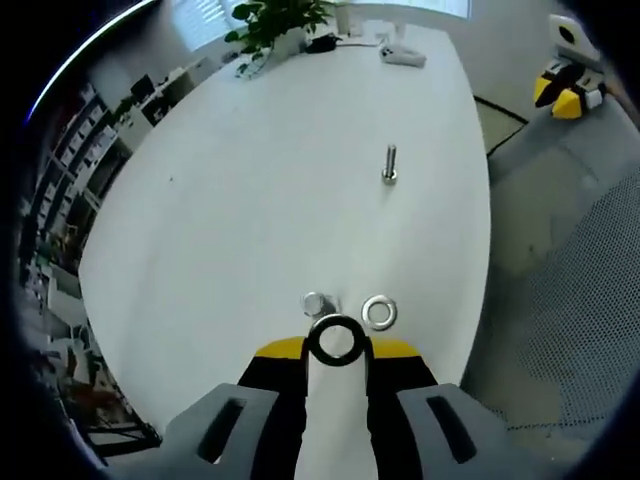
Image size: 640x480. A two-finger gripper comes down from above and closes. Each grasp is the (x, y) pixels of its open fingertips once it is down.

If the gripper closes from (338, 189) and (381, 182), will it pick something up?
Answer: No

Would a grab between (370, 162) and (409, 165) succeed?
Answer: Yes

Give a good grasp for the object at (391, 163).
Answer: [[370, 167], [408, 163]]

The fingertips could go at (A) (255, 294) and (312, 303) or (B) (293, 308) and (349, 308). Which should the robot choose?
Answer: B

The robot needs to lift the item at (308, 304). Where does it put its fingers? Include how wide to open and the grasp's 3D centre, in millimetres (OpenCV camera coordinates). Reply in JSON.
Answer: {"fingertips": [[311, 327], [330, 286]], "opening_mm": 41, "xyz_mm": [-10, 57, 183]}

